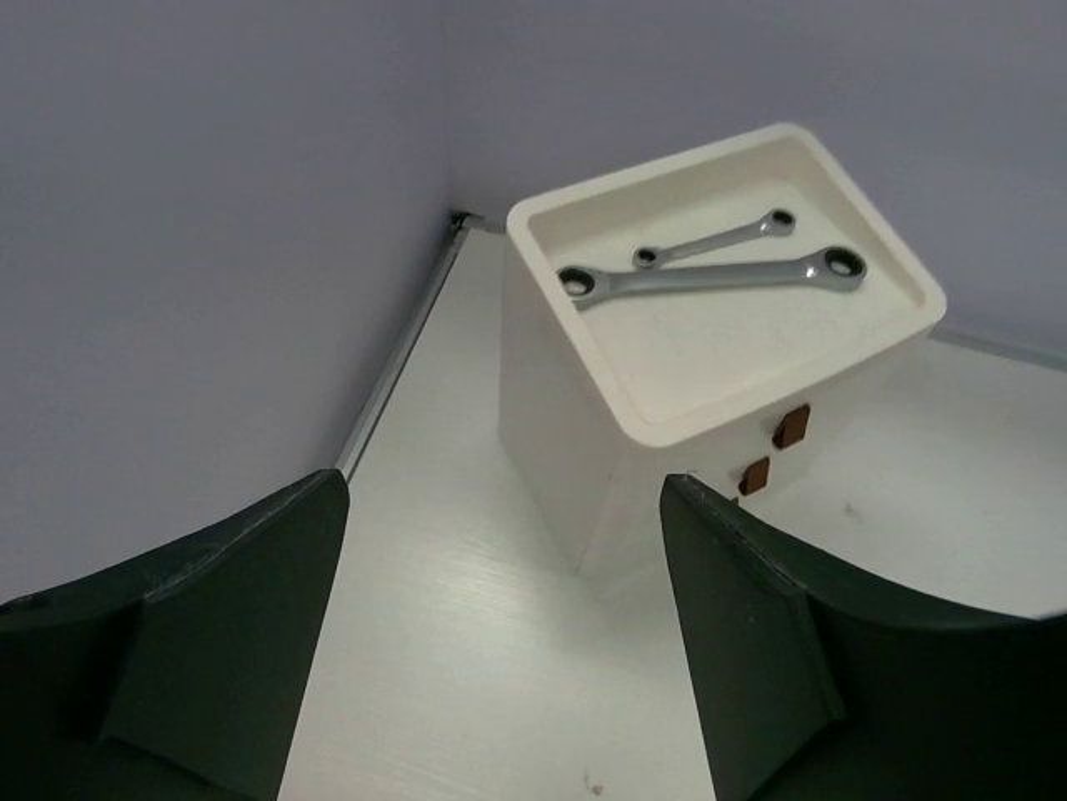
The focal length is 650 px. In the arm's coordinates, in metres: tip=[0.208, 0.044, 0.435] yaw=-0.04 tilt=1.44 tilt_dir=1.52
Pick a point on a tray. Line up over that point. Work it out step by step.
Tray: pixel (732, 354)
Going straight down, the gripper lands at: (493, 722)
Gap right in the picture ≈ 0.148 m
Gap up in the picture ≈ 0.190 m
Picture right, in the arm's axes = (cos(yaw), sin(yaw)) = (cos(-0.04), sin(-0.04)) = (0.999, -0.040)
Picture up, in the arm's axes = (-sin(yaw), cos(yaw)) = (0.040, 0.999)
Move = gap right · picture right + gap up · picture up = 0.148 · (0.999, -0.040) + 0.190 · (0.040, 0.999) = (0.155, 0.184) m
Target = tip + move = (0.208, 0.044) + (0.155, 0.184) = (0.363, 0.228) m
Distance to move = √(0.155² + 0.184²) = 0.241 m
Lined up already (within 0.02 m)? 0.241 ≥ 0.02, so no
